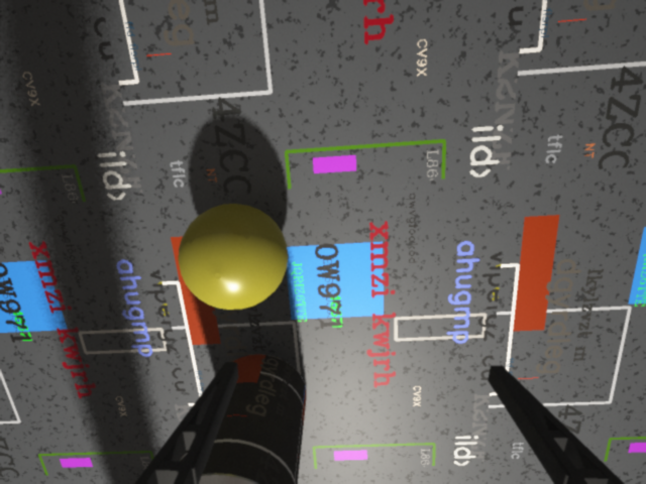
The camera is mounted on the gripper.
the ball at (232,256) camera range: 7 inches
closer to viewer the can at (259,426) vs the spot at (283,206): The can at (259,426)
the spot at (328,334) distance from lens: 10 inches
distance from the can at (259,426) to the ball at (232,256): 4 inches
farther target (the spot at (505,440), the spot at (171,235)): The spot at (505,440)
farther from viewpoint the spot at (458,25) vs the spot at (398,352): The spot at (398,352)
